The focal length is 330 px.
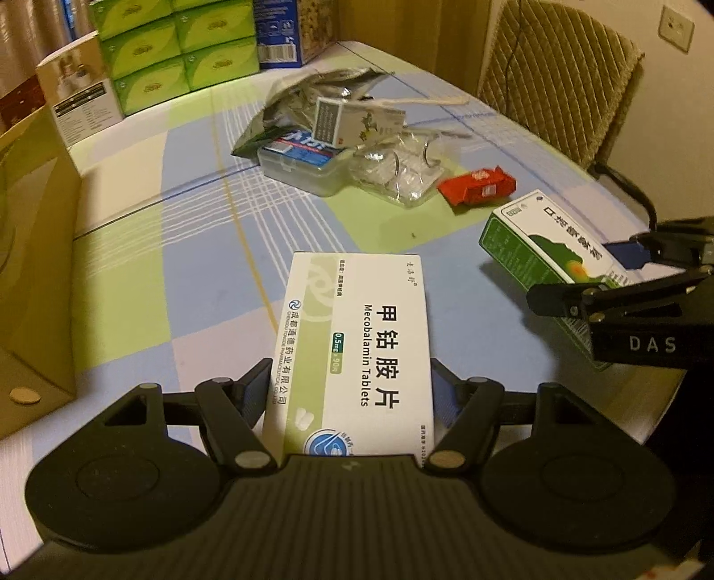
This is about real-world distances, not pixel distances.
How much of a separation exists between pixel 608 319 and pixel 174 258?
285 mm

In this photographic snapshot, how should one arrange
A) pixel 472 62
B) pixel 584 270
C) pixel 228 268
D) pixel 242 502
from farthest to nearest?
pixel 472 62 > pixel 228 268 > pixel 584 270 > pixel 242 502

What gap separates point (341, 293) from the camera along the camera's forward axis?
0.162m

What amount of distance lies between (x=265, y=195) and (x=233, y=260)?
79 mm

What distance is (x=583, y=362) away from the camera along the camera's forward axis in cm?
18.0

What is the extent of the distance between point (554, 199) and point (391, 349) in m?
0.262

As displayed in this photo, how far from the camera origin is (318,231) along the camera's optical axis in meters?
0.256

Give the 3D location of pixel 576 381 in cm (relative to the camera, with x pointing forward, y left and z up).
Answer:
(17.2, -14.6, -6.2)

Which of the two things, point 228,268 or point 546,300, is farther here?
point 228,268

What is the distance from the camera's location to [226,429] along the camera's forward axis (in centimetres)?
7.2

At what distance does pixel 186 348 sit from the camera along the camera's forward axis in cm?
19.4

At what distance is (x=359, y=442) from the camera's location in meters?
0.120

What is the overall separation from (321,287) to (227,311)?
84 mm

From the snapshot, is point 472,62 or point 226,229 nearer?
point 226,229

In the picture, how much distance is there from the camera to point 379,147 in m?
0.295

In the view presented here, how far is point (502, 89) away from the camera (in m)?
0.748

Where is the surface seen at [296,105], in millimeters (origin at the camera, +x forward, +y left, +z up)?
(304, 55, 183)

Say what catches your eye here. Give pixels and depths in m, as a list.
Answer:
- checked tablecloth (201, 250): 0.247 m
- white tablet box (357, 353): 0.143 m
